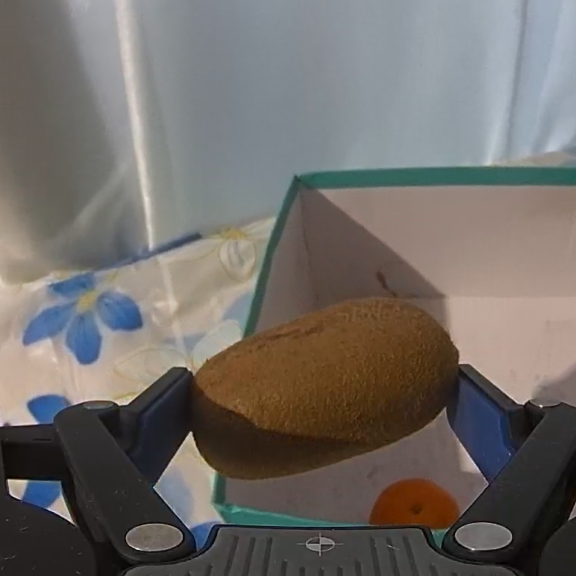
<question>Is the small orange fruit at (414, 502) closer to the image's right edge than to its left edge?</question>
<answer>Yes.</answer>
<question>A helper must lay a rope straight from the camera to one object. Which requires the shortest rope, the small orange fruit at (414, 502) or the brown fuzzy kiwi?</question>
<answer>The brown fuzzy kiwi.</answer>
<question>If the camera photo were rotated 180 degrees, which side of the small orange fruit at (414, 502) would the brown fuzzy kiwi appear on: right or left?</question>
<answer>Right.</answer>
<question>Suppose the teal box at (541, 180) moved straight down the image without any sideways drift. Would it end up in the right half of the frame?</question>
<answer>Yes.</answer>
